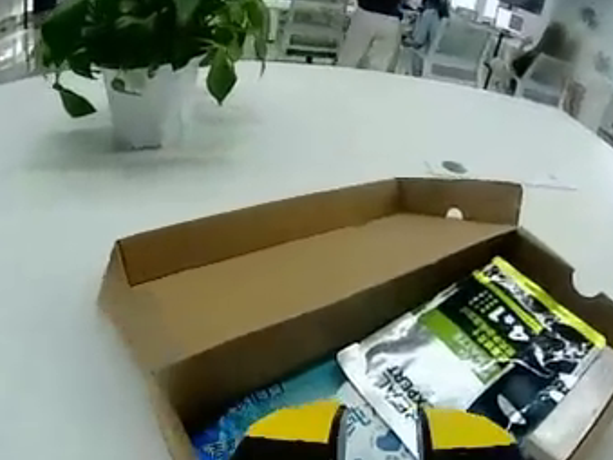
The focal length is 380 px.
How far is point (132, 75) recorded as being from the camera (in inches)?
16.66

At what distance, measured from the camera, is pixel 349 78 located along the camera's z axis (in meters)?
0.910

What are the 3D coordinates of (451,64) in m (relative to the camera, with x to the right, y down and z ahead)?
(1.005, -1.213, 2.434)

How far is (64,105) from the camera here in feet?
1.610

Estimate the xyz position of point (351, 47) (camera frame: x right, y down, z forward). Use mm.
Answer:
(290, -1347, 2592)

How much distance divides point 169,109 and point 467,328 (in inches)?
18.56

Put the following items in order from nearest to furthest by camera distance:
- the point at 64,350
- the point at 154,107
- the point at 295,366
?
1. the point at 295,366
2. the point at 64,350
3. the point at 154,107

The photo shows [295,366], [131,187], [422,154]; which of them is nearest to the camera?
[295,366]

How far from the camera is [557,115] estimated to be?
0.963 metres

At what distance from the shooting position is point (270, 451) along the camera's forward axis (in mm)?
76

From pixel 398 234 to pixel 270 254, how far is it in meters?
0.112

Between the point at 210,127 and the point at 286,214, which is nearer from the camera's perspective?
the point at 286,214

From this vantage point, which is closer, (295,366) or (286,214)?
(295,366)

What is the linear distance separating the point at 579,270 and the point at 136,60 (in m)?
0.603

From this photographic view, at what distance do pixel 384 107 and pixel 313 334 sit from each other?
638 mm

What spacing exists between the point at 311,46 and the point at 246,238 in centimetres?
280.9

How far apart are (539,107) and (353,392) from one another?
1147 mm

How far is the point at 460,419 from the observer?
0.087 meters

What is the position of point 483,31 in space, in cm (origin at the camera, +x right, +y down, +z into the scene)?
(122.1, -145.9, 227.7)

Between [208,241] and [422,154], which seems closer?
[208,241]

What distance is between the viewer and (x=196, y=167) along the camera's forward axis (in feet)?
1.622

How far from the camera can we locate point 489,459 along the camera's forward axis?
0.216 feet

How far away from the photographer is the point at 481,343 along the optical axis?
22.5 cm
